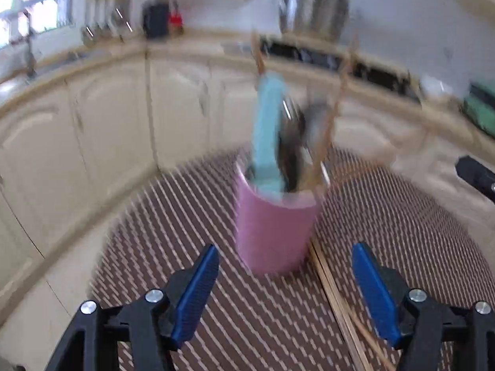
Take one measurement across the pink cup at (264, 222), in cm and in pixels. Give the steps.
Physical size ≈ 7.7 cm
Edges: (235, 213), (310, 237)
Size in the image = sqrt((310 - 235)^2 + (237 - 213)^2) = 79 px
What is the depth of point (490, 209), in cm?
64.9
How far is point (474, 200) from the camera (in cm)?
66.8
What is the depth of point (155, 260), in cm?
23.1
